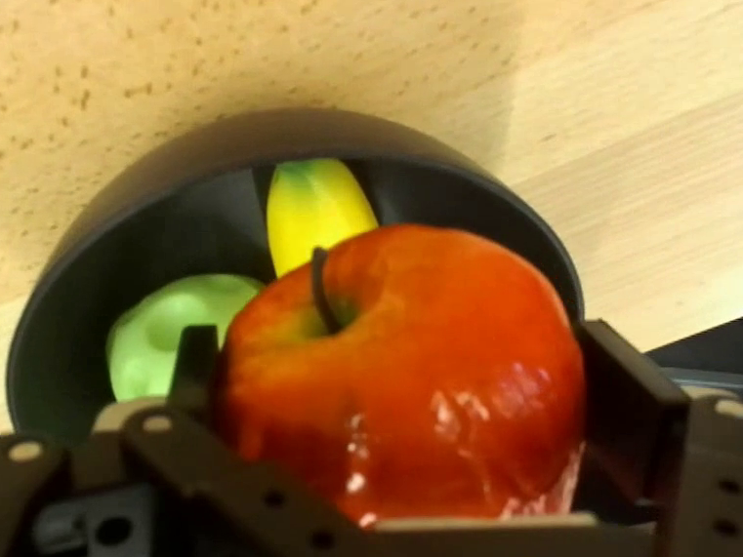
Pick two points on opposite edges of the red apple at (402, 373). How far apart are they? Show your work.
Actual size: about 7.1 cm
Edge pixels: (220, 385), (583, 363)
Apparent size = sqrt((583 - 220)^2 + (385 - 363)^2) = 364 px
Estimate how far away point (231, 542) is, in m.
0.090
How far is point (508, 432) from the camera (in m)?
0.125
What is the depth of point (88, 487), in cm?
10.8
